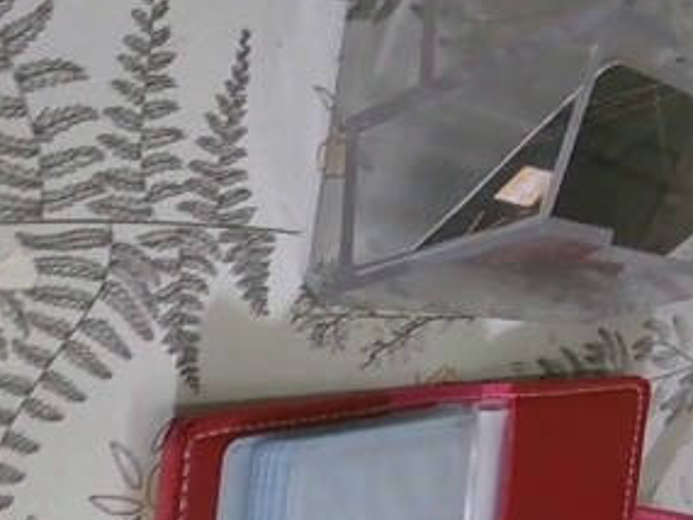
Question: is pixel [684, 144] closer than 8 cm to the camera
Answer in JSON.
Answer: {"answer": false}

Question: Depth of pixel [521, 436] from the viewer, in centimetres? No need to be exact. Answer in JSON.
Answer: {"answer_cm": 23}

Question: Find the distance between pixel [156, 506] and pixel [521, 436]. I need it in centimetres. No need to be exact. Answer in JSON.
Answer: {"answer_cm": 10}

